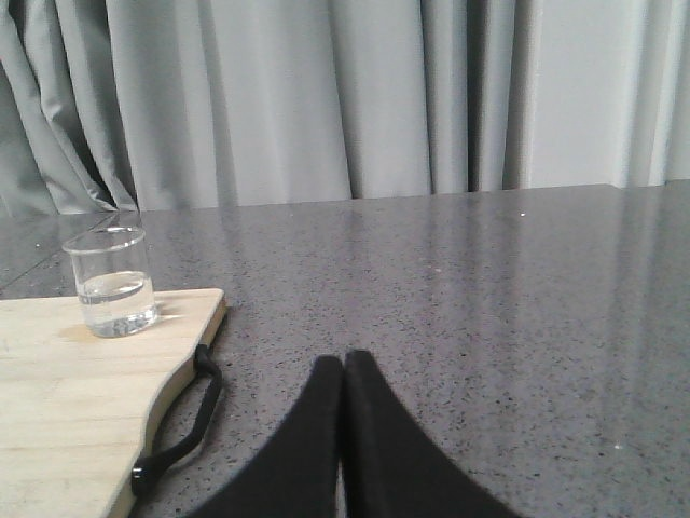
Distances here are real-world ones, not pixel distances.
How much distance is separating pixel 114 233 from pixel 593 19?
1.995ft

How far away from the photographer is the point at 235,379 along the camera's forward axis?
0.315 meters

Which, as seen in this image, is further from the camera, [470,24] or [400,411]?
[470,24]

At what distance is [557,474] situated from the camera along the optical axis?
233mm

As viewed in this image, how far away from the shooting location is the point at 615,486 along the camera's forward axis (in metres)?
0.225

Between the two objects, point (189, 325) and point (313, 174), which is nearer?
point (189, 325)

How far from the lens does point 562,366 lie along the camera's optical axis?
0.311m

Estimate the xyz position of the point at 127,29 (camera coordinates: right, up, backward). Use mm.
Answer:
(-267, 262, -640)

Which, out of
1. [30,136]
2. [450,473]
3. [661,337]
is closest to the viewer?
[450,473]

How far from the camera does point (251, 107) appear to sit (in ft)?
2.306

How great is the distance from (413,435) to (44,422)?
0.796ft

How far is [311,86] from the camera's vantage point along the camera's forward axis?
67.0 centimetres

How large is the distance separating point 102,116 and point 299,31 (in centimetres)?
26.8

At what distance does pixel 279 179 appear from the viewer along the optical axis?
2.350 feet

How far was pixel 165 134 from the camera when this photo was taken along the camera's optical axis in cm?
69.8

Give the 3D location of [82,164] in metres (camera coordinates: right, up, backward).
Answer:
(-0.346, 0.107, -0.689)

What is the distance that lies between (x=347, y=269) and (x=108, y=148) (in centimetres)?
40.2
